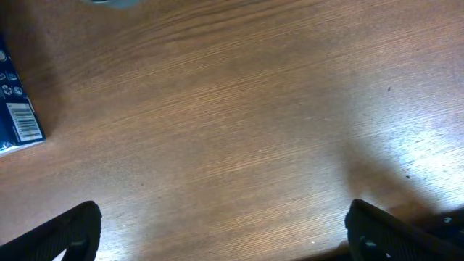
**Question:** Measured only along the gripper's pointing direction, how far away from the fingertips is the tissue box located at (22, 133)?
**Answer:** It's 168 mm.

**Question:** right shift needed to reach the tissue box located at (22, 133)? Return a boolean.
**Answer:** False

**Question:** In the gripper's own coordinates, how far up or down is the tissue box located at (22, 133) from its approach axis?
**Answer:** Move 47 mm down.

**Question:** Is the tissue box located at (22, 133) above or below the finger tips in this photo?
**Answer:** In the photo, the tissue box located at (22, 133) is above the finger tips.

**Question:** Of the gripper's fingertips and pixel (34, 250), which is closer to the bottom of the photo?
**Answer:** Pixel (34, 250) is nearer the bottom of the photo than the gripper's fingertips.

